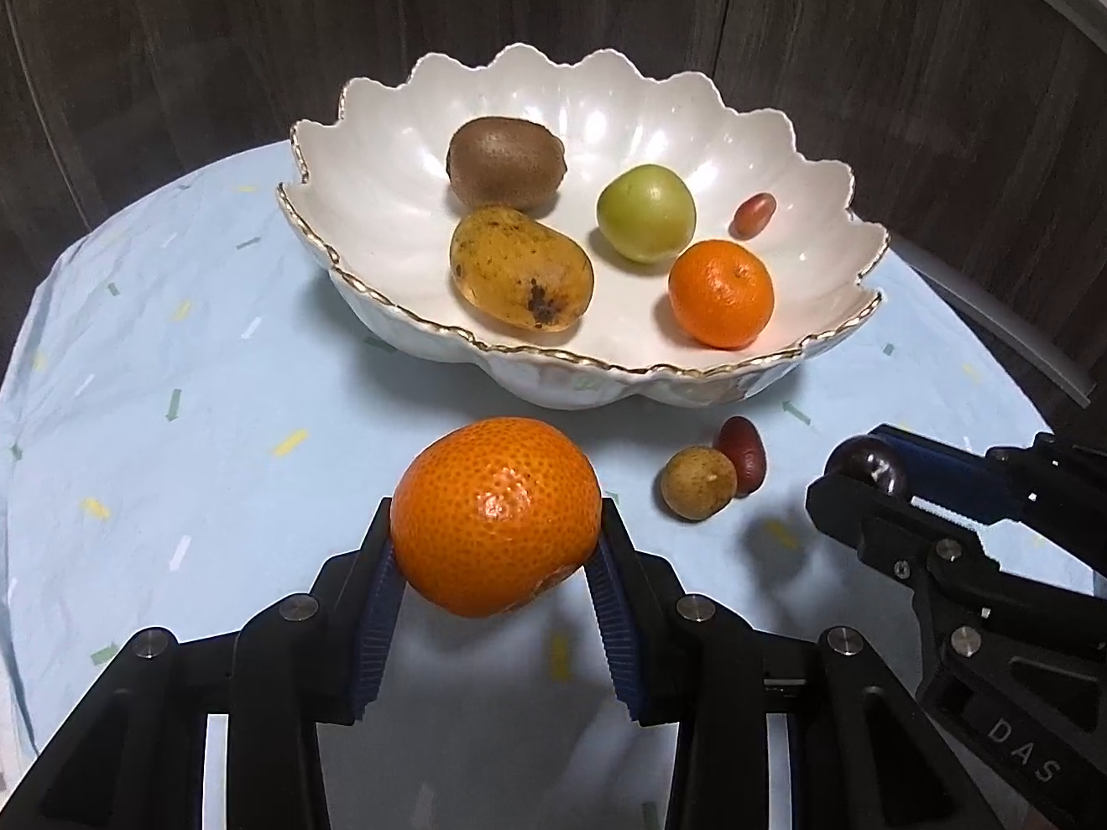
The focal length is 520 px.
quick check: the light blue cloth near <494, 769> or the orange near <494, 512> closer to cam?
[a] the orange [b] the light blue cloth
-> [a] the orange
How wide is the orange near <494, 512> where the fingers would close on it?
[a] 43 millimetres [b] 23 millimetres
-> [a] 43 millimetres
